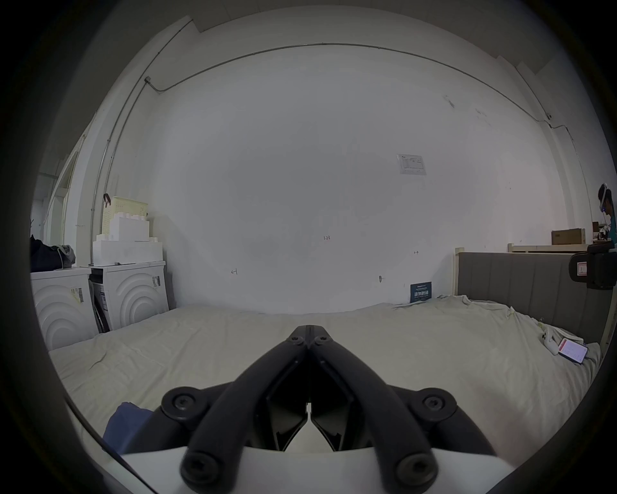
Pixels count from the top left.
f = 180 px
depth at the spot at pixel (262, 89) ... 119 centimetres.
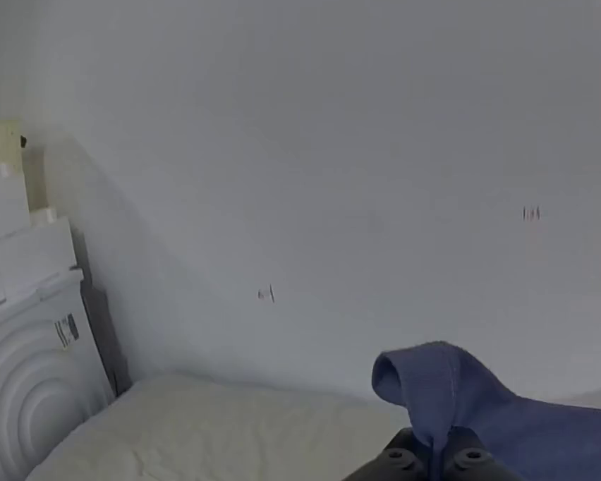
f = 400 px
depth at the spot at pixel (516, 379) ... 84 centimetres.
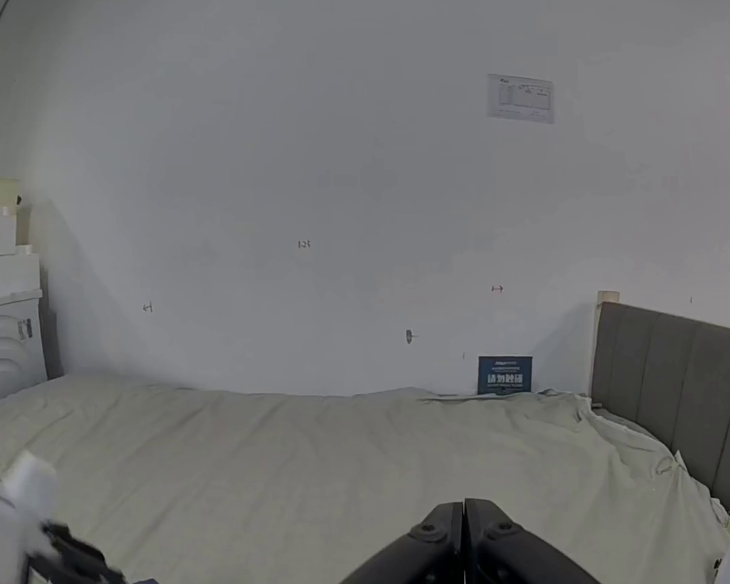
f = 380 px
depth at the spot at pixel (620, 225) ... 106 centimetres.
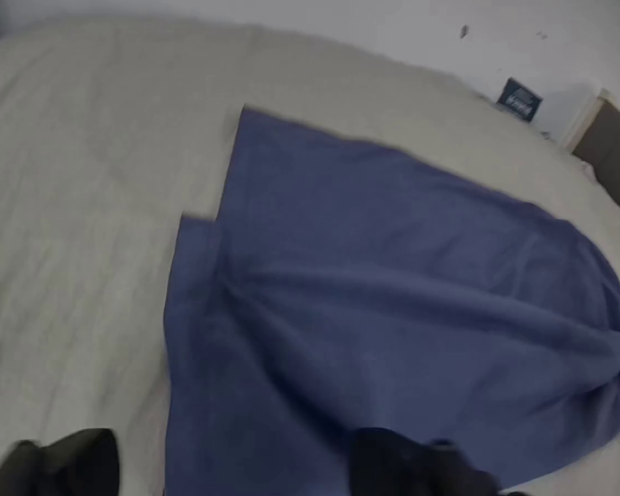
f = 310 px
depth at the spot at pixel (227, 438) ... 13 centimetres.
